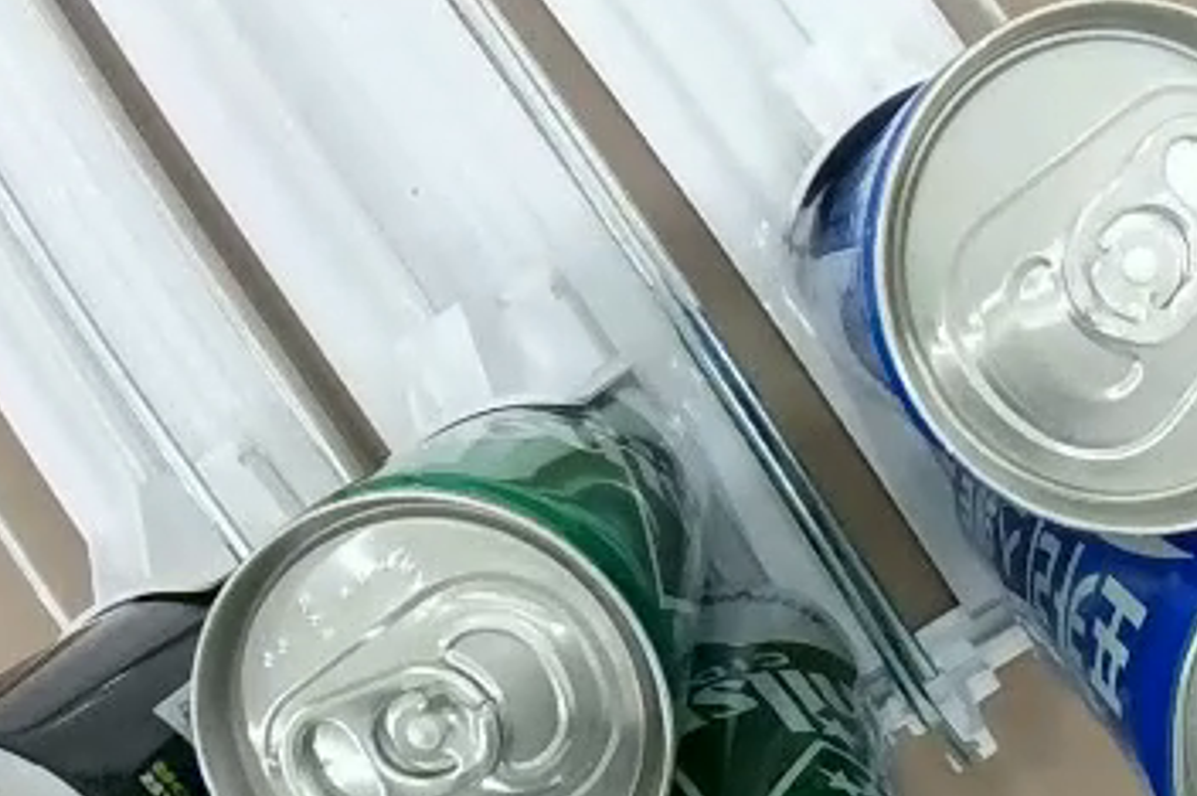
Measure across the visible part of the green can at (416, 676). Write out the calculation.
Physical span ≈ 5.1 cm
Opposite edges: (195, 676), (678, 676)
Span in pixels = 678 - 195 = 483 px
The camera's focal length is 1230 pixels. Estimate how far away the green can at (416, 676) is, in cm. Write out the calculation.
Depth = focal length × physical span / span in pixels = 1230 × 5.1 / 483 = 13.0 cm
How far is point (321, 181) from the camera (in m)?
0.244
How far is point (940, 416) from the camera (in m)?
0.110
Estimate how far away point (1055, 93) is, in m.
0.103
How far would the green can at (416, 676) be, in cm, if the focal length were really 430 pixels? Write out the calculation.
Depth = focal length × physical span / span in pixels = 430 × 5.1 / 483 = 4.5 cm
